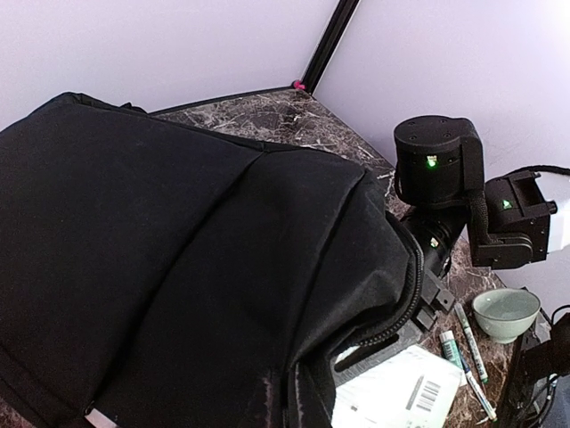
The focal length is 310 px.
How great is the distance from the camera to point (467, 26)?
43.3cm

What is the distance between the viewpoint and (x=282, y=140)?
20.37 inches

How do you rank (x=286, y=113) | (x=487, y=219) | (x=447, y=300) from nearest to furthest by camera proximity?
(x=447, y=300)
(x=487, y=219)
(x=286, y=113)

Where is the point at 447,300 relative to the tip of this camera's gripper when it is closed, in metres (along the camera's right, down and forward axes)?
(0.112, 0.003, 0.086)

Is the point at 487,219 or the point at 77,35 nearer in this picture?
the point at 487,219

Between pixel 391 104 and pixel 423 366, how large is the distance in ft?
1.890

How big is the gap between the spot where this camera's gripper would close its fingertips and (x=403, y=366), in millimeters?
154

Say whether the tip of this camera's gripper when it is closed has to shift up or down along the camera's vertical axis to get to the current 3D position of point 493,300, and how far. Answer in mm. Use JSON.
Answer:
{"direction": "down", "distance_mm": 92}

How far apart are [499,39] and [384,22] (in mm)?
252

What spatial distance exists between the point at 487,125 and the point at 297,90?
0.425 metres

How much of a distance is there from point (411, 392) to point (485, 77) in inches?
22.28

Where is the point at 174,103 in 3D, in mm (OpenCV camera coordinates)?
(-183, -197, 498)

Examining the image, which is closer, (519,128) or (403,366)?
(403,366)

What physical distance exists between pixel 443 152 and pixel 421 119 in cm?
5.2

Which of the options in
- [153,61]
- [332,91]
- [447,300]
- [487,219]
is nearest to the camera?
[447,300]

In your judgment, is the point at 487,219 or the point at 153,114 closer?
the point at 487,219

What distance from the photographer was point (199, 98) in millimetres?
534

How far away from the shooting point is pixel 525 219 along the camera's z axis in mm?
192

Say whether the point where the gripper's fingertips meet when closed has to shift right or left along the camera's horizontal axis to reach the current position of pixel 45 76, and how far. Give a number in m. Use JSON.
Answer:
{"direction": "left", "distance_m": 0.301}

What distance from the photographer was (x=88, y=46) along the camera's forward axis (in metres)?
0.305

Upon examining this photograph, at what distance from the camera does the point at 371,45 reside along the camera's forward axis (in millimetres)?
593

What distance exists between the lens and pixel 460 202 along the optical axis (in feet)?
0.710

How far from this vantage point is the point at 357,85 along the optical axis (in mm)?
662

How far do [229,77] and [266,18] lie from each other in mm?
136

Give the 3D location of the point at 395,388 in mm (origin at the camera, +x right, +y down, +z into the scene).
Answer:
(88, 129, 191)

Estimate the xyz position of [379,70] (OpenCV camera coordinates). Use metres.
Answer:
(0.231, -0.324, 0.609)

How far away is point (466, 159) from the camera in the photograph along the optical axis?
196 mm
